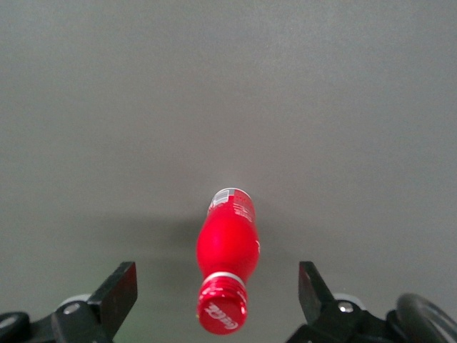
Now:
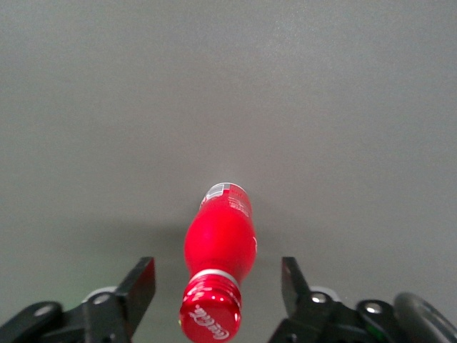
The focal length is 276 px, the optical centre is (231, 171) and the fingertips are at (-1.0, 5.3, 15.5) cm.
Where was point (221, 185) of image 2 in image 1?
[226, 191]
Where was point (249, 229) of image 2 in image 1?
[252, 234]
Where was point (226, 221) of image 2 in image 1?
[231, 228]
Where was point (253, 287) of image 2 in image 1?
[256, 281]
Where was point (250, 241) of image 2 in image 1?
[254, 245]
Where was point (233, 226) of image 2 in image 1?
[238, 232]
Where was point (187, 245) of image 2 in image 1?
[199, 249]
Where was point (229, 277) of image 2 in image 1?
[236, 278]
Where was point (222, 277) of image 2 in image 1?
[230, 278]
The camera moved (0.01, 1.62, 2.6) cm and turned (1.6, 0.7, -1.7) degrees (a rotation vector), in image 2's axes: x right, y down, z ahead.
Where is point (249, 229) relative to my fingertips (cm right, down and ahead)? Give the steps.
In image 1: (252, 234)
Lens distortion: small
Corrected for the turn = (252, 234) rotated by (-1.6, -0.7, 1.7) degrees = (247, 243)
Parallax in y = 243 - 229 = 14 px
Pixels from centre = 243 - 171 = 72 px
Depth = (focal length × move down - pixels from centre × move ahead) / parallax = (276 × 1.62 - 72 × 2.6) / 14 = (447.12 - 187.2) / 14 = 259.92 / 14 = 18.6 cm
Right of the camera = (x - centre x) × depth / focal length = (249 - 231) × 18.6 / 276 = 1.2 cm
Down from the camera = (y - centre y) × depth / focal length = (229 - 171) × 18.6 / 276 = 3.9 cm
Offset = (right, down, depth) - fingertips = (1.2, 3.9, 18.6) - (-1.0, 5.3, 15.5) = (2.2, -1.4, 3.1) cm
Between the fingers? no
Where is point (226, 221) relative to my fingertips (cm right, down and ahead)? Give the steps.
In image 1: (231, 228)
Lens distortion: small
Corrected for the turn = (231, 228) rotated by (-1.6, -0.7, 1.7) degrees = (226, 236)
Parallax in y = 236 - 221 = 15 px
Pixels from centre = 236 - 171 = 65 px
Depth = (focal length × move down - pixels from centre × move ahead) / parallax = (276 × 1.62 - 65 × 2.6) / 15 = (447.12 - 169) / 15 = 278.12 / 15 = 18.5 cm
Right of the camera = (x - centre x) × depth / focal length = (226 - 231) × 18.5 / 276 = -0.3 cm
Down from the camera = (y - centre y) × depth / focal length = (221 - 171) × 18.5 / 276 = 3.4 cm
Offset = (right, down, depth) - fingertips = (-0.3, 3.4, 18.5) - (-1.0, 5.3, 15.5) = (0.7, -1.9, 3.0) cm
Between the fingers? no
